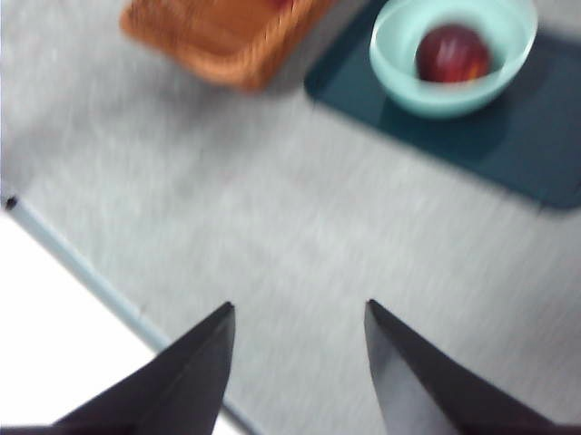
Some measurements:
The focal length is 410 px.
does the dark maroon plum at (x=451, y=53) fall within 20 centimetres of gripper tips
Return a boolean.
false
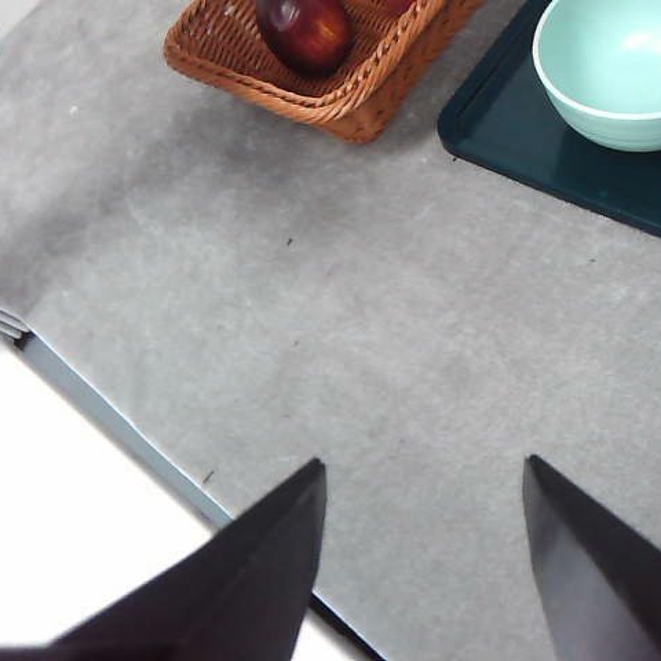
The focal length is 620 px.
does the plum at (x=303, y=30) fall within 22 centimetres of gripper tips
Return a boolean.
false
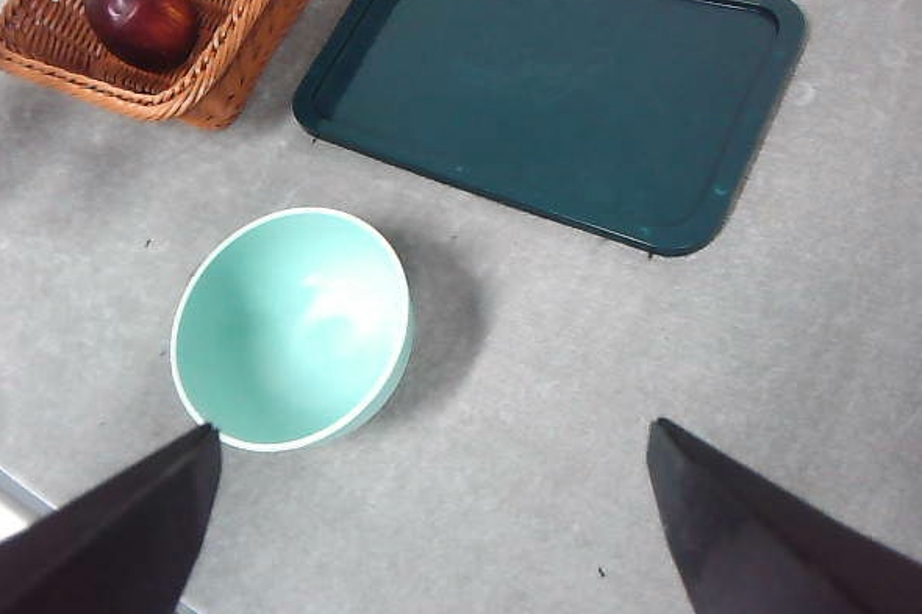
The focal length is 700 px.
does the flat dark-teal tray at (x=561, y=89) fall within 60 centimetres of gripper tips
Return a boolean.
true
